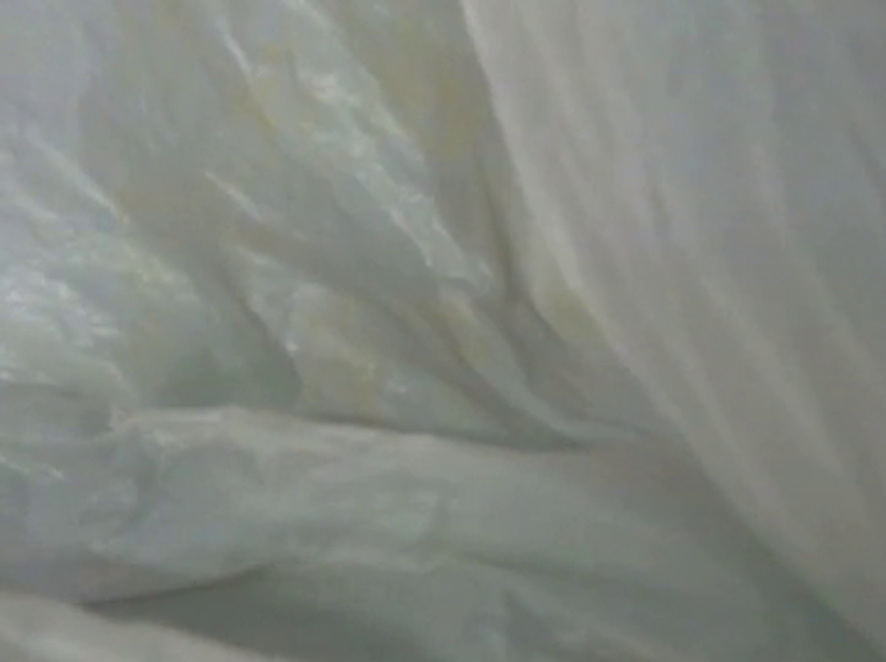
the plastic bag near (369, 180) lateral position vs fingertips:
Left 10 millimeters.
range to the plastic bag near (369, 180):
145 millimeters.
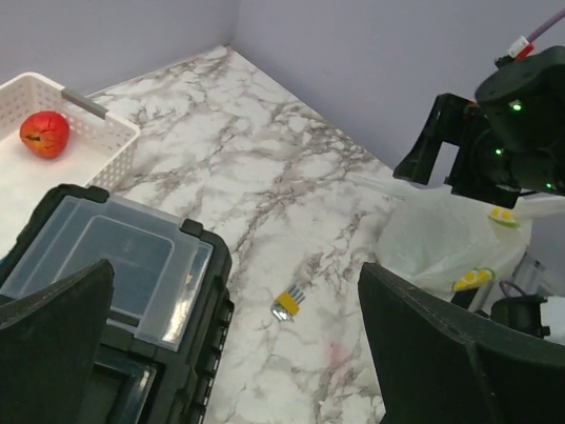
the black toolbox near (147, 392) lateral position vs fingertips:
Left 68 millimeters.
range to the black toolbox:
291 millimeters.
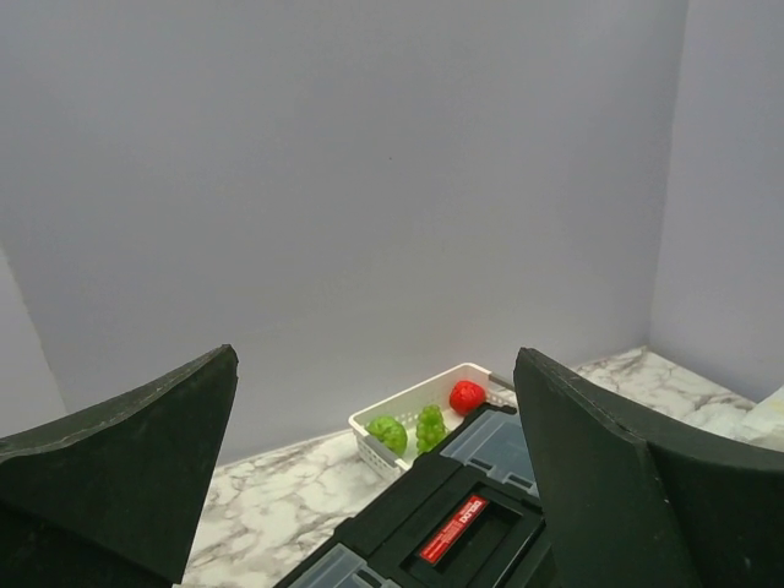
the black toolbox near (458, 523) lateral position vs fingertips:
Right 65 millimeters.
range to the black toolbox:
437 millimeters.
